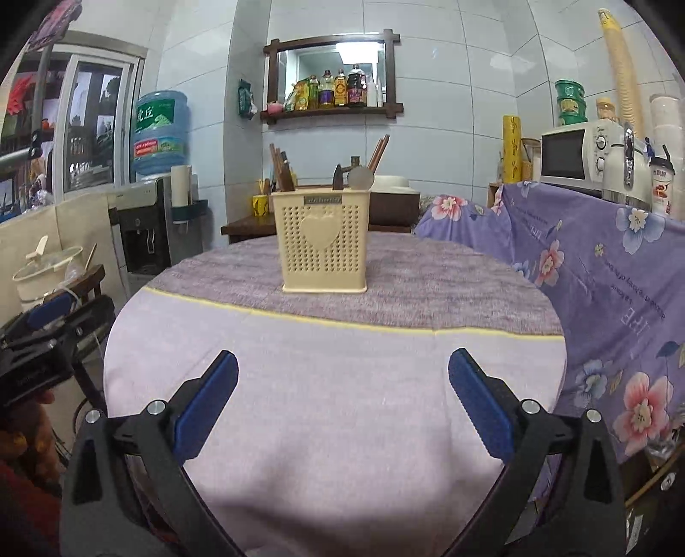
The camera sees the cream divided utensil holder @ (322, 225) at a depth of 366 millimeters.
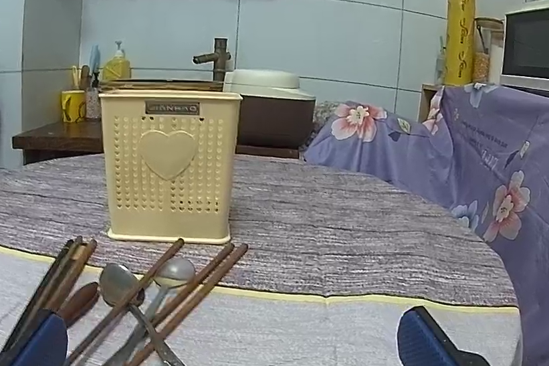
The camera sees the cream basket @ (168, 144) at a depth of 401 millimeters.
